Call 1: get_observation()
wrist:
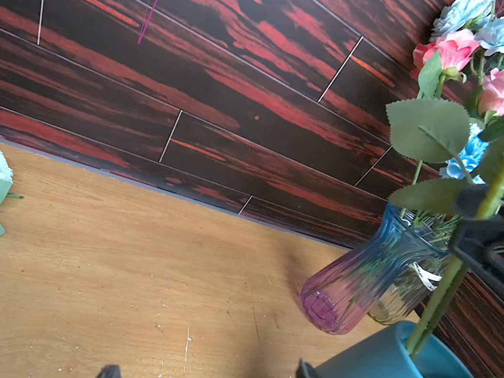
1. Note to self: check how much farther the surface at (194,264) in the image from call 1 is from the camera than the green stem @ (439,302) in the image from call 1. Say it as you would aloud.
Twenty-four centimetres.
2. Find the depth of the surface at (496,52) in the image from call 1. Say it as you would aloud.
Fifty centimetres.
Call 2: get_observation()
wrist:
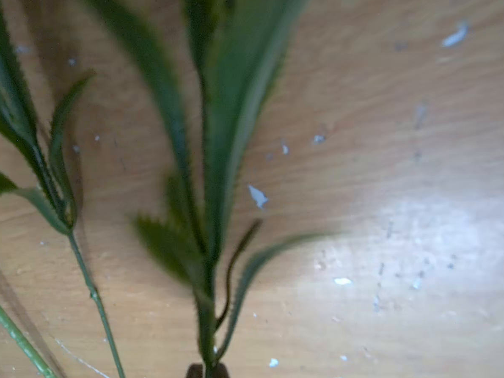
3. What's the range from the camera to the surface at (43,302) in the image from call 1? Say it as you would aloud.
Twenty-seven centimetres.
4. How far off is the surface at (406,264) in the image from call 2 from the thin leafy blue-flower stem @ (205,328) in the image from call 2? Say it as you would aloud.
Seven centimetres.
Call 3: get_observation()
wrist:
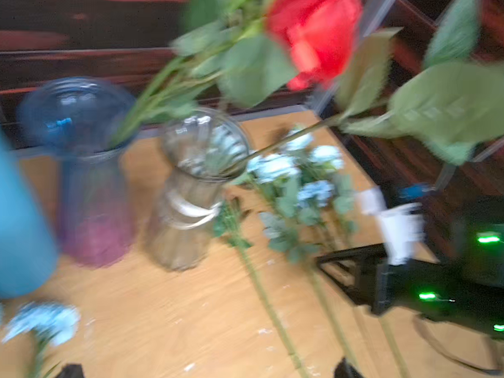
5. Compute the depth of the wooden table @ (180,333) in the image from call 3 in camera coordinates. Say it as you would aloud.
Thirty-six centimetres.
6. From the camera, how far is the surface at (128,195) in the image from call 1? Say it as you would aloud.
Forty-seven centimetres.
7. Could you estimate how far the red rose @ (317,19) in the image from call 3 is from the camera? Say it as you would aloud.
Eighteen centimetres.
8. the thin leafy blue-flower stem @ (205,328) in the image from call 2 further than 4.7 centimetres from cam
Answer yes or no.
Yes.
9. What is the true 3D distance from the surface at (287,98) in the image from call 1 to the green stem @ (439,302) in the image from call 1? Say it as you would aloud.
Forty centimetres.
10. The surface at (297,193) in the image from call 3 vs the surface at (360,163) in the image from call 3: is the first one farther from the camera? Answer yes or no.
No.
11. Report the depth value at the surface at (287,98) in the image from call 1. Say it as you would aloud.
Fifty-four centimetres.
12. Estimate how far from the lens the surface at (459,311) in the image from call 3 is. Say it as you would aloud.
Thirty centimetres.
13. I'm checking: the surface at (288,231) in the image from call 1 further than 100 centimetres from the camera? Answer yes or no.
No.
